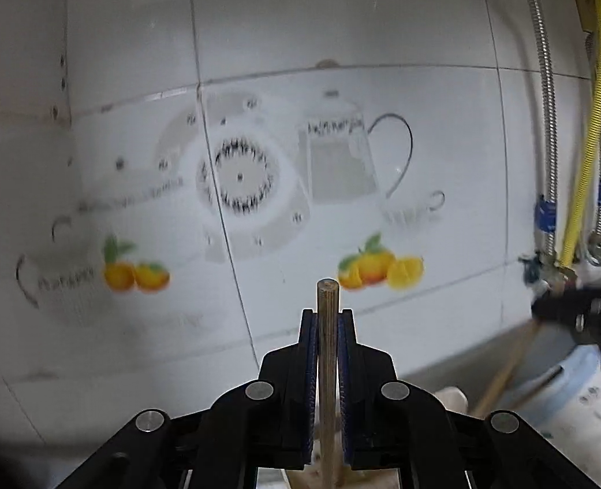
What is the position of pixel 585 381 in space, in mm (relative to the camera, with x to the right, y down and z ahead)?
(452, 229, 405)

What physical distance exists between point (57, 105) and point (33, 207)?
0.10 metres

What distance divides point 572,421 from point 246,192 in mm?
528

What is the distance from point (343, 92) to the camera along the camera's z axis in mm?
304

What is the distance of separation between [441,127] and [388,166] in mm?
75

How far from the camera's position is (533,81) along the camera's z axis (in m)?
0.35

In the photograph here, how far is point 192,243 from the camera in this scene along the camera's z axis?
0.31 m

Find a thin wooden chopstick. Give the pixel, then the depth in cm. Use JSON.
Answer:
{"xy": [326, 376], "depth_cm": 11.9}

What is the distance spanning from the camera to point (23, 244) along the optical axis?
270 mm

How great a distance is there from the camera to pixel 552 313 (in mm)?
161

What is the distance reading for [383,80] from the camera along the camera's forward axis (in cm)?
30.8

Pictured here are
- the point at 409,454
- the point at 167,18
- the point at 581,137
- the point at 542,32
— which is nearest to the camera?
the point at 409,454

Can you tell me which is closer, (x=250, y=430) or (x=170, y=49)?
(x=250, y=430)

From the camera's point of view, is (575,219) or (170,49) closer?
(170,49)

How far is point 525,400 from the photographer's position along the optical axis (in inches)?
16.68

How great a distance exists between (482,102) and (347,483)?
40.8 centimetres

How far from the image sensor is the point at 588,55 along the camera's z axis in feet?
1.05

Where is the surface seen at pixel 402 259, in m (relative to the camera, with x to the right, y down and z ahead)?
(0.108, 0.017, 0.366)
